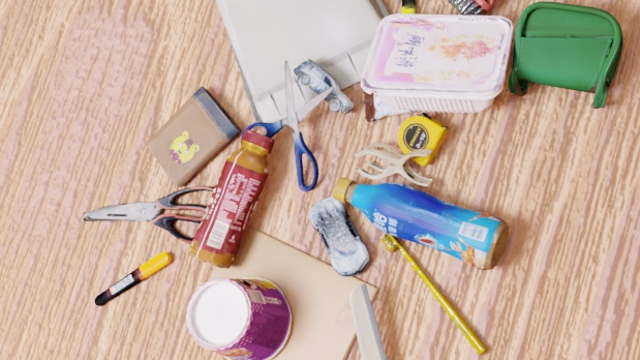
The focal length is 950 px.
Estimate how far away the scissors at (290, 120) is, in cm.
121.6
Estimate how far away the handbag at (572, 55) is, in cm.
114.9
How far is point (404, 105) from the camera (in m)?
1.194
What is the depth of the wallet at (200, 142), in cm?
127.4
